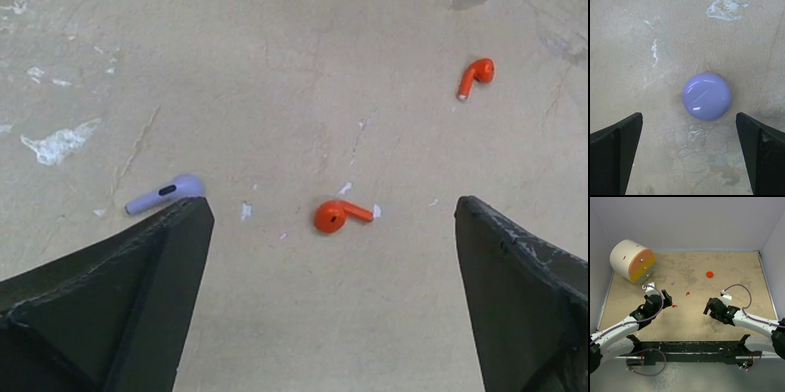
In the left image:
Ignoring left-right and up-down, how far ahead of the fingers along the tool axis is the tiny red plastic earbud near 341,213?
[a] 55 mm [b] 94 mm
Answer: [a]
